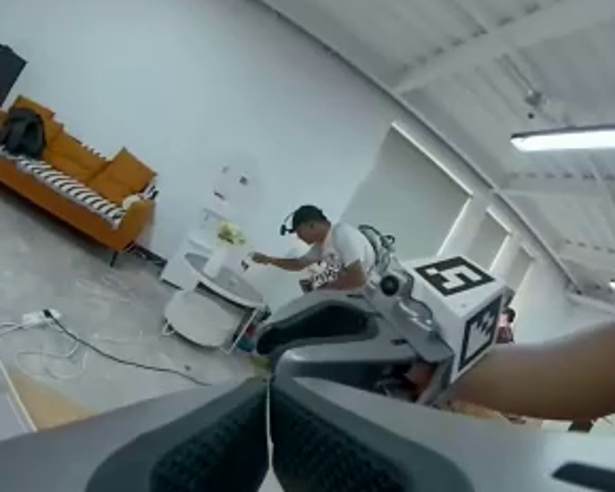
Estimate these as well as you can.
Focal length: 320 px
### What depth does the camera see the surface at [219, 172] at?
2.824 m

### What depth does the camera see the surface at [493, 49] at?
1.874 m

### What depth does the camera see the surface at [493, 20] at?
1.834 m

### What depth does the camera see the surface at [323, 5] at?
2.577 m

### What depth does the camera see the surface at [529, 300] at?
4.654 m

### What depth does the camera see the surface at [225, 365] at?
1.959 m

